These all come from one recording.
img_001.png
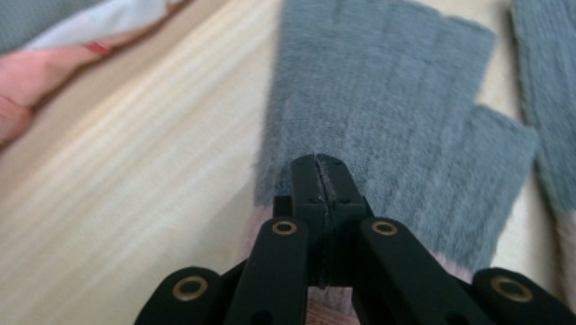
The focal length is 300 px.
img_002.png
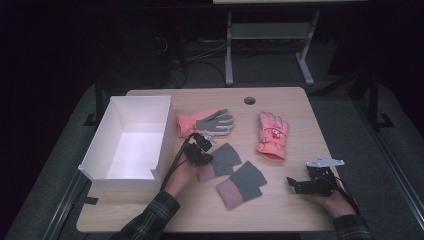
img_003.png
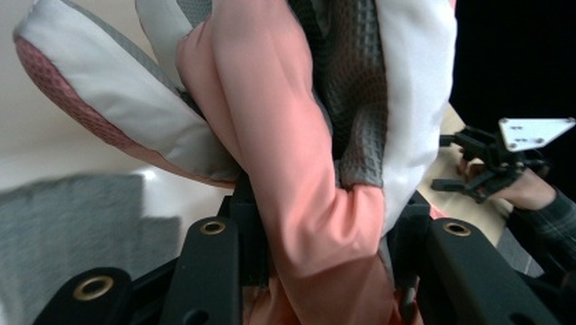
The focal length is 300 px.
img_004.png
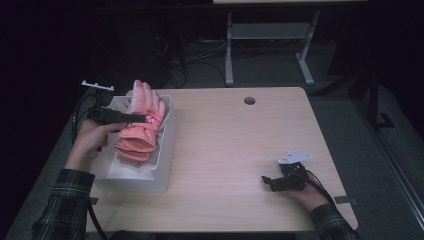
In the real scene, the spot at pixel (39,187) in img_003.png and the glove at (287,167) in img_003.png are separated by 23.6 cm, point to point.
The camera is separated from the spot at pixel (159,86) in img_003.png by 7.8 cm.
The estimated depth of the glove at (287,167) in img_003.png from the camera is 6.7 cm.
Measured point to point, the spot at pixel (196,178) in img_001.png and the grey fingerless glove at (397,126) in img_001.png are 8.1 cm apart.
